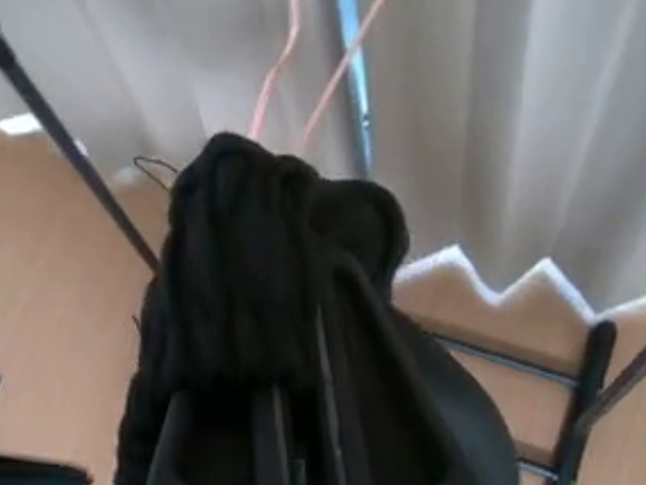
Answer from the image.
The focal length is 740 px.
Give the depth of the spot at (403, 5) relative to the camera. (Unit: m) Roughly is fine. -> The depth of the spot at (403, 5) is 0.8m.
Is the spot at (549, 445) less than 0.8m out from the lens? -> No
The spot at (103, 424): more than 3m from the lens or not? -> No
Is the spot at (399, 64) or is the spot at (142, 121) the farther one from the camera? -> Comparing how far the spot at (399, 64) and the spot at (142, 121) are from the camera, the farther is the spot at (142, 121).
From the camera's point of view, is the spot at (456, 126) more than 2m away? -> No
Tell me how far into the scene the spot at (467, 256) sits, measured from the camera. (Unit: m) Roughly is fine. -> From where the picture was taken, the spot at (467, 256) is about 1.4m away.
I need the actual distance from the spot at (103, 424) to the spot at (467, 256), not the on-screen one. (Unit: m) Roughly is fine. -> The vector from the spot at (103, 424) to the spot at (467, 256) has a length of 0.8m.
Checking: how far is the spot at (549, 445) from the spot at (456, 126) in m? Roughly is fine. -> Taking depth into account, the spot at (549, 445) and the spot at (456, 126) are 0.6m apart.
